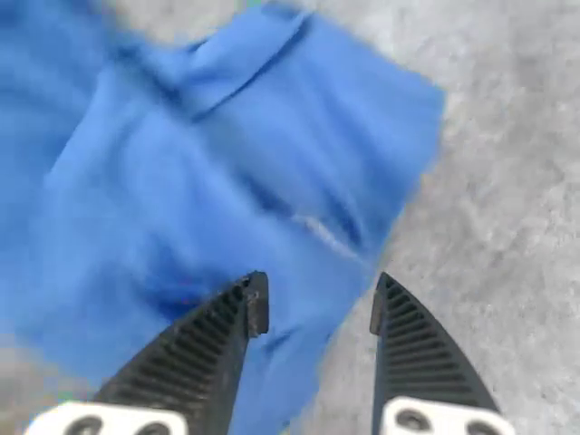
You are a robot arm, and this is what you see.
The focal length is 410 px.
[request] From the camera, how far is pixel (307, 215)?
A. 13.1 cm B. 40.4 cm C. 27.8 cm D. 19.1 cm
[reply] D. 19.1 cm
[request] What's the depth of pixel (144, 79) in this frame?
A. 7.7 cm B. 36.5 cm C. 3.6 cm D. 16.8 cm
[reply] D. 16.8 cm
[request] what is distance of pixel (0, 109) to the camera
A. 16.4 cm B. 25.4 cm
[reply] A. 16.4 cm
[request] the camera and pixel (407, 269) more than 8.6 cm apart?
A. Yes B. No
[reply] A. Yes
